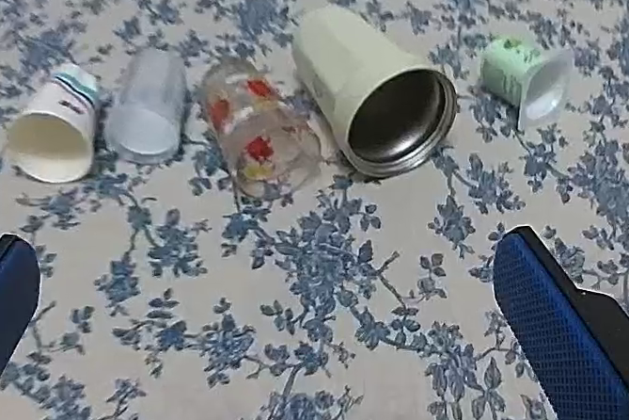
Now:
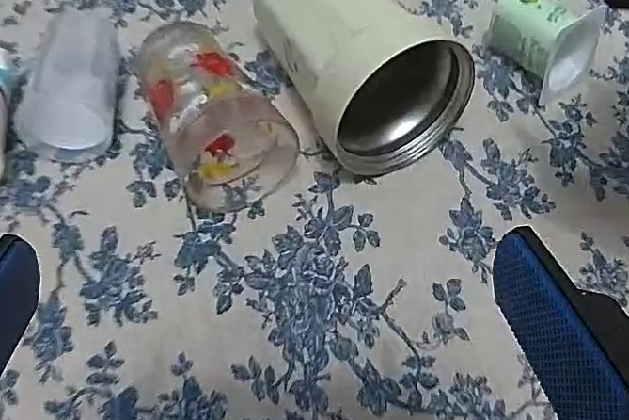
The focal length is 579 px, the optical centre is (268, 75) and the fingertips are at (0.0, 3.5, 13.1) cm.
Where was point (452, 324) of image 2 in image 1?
[433, 285]
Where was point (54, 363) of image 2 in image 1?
[122, 303]
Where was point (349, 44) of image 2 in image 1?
[356, 73]
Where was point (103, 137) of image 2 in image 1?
[171, 145]
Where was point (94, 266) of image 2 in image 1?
[159, 235]
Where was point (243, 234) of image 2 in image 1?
[275, 216]
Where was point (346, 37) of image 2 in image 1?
[355, 68]
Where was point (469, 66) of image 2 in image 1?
[452, 94]
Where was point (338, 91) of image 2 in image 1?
[347, 110]
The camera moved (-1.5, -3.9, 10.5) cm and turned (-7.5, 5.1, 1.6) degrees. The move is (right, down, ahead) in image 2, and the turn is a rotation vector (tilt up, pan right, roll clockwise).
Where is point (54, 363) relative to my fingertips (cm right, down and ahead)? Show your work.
Match in image 1: (122, 303)
Lens distortion: too large to triangulate
Depth ≈ 25.2 cm
Right of the camera ≈ -10.8 cm
Down from the camera ≈ 14.5 cm
From the fingertips = (right, down, depth) − fingertips = (-10.8, 14.5, 25.2) − (0.0, 3.5, 13.1) = (-10.8, 11.0, 12.1) cm
Between the fingers? no
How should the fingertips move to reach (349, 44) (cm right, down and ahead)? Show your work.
Match in image 1: (356, 73)
Lens distortion: small
Without the rotation = (356, 73) rotated by (7.5, -5.1, -1.6) degrees = (303, -5)
Disparity in y = -5 − 44 = -49 px
Pixels from centre = -5 − 75 = -80 px
Depth = (focal length × move down − pixels from centre × move ahead) / disparity = (579 × (-3.9) − (-80) × 10.5) / (-49) = (-2258.1 − (-840)) / (-49) = -1418.1 / (-49) = 28.9 cm
Right of the camera = (x − centre x) × depth / focal length = (349 − 268) × 28.9 / 579 = 4.0 cm
Down from the camera = (y − centre y) × depth / focal length = (44 − 75) × 28.9 / 579 = -1.5 cm
From the fingertips = (right, down, depth) − fingertips = (4.0, -1.5, 28.9) − (0.0, 3.5, 13.1) = (4.0, -5.0, 15.8) cm
Between the fingers? no
